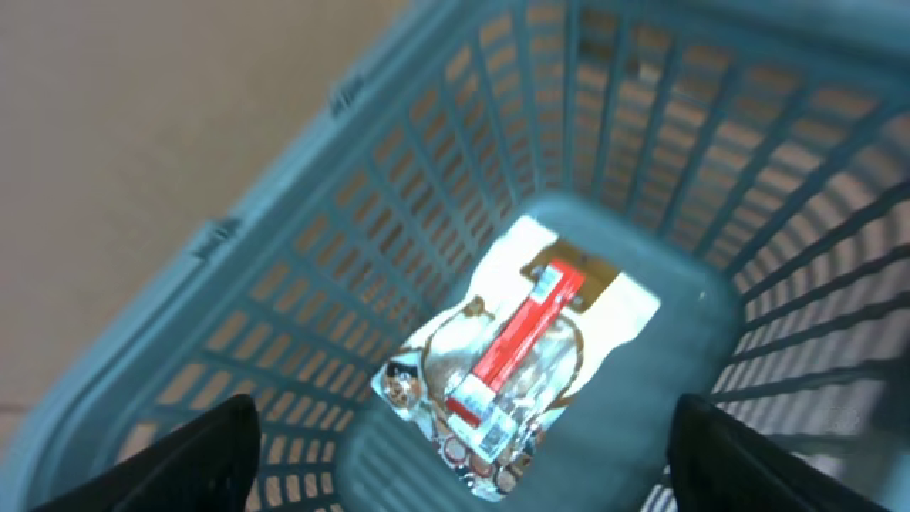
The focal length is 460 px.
**Lateral offset direction of the barcode @ (550, 275) relative to the TCP: left or right?
a: right
b: left**
a

**After going 0.7 m forward, am I still short of the barcode @ (550, 275)?
a: Yes
b: No**
b

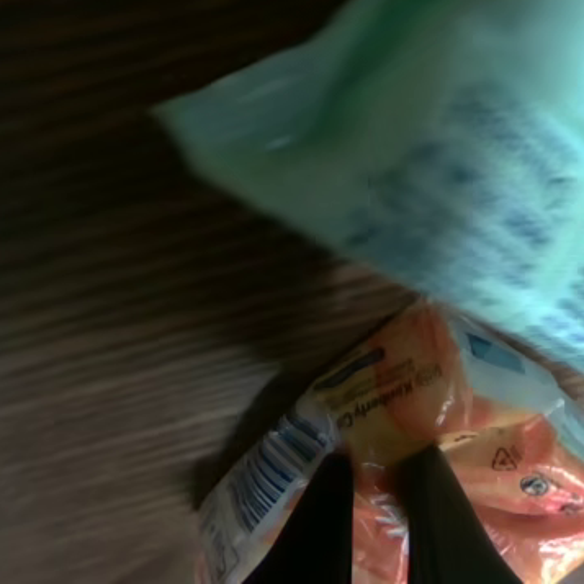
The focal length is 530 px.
**Lateral offset direction of the barcode @ (282, 455) relative to the TCP: left or right?
a: left
b: right**
a

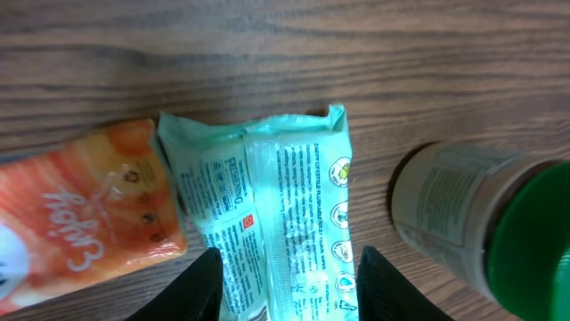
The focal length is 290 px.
**Lateral offset direction of the orange Kleenex tissue pack @ (92, 226) relative to the TCP: left or right?
a: right
b: left**
b

